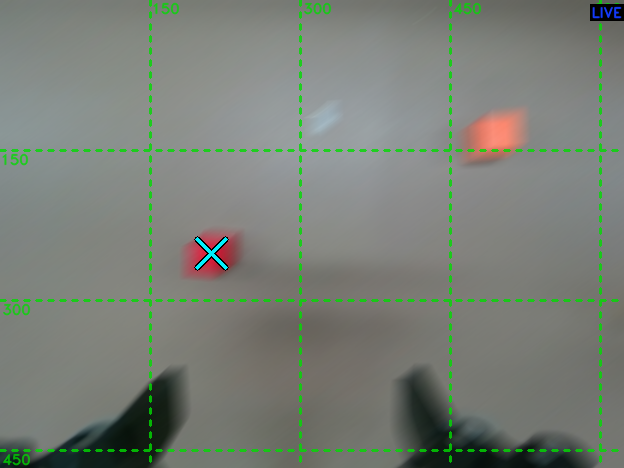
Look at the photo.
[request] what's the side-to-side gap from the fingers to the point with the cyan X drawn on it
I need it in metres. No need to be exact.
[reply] Left: 0.14 m.
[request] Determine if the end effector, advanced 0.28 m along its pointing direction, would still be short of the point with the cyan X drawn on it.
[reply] Yes.
